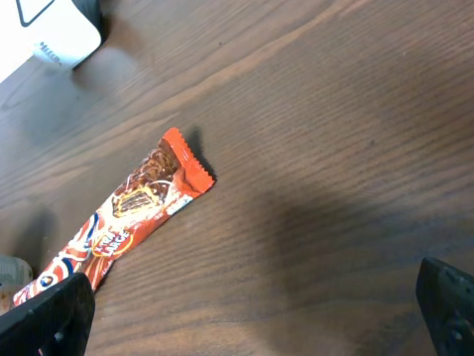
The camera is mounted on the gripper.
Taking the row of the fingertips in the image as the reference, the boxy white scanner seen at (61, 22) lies above it.
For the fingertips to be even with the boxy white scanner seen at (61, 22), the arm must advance 34.1 cm.
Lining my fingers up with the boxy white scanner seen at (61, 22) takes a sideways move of 21.8 cm to the left.
